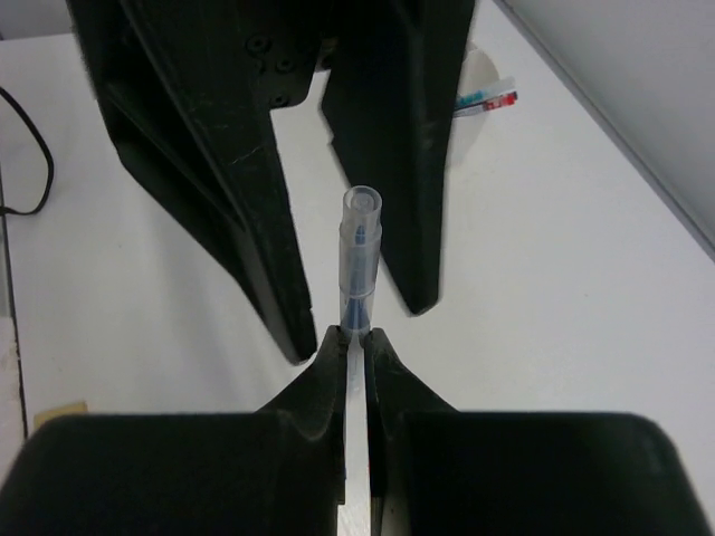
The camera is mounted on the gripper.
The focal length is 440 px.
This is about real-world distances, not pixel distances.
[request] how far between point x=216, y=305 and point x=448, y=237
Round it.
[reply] 24cm
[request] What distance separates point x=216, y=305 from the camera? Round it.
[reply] 39cm
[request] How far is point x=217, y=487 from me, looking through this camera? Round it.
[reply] 3cm
